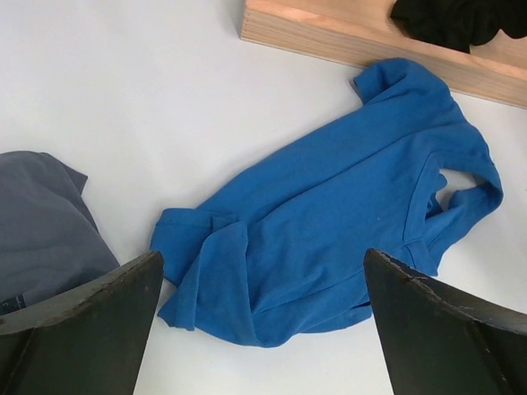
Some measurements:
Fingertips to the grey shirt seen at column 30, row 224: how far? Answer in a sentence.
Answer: The gap is 23.6 cm.
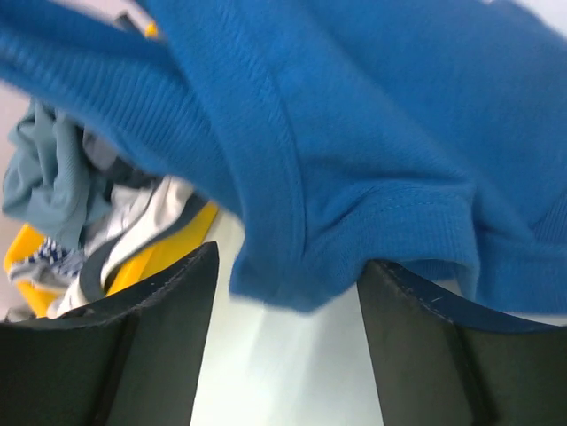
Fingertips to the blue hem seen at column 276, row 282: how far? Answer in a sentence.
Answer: The gap is 1.4 cm.
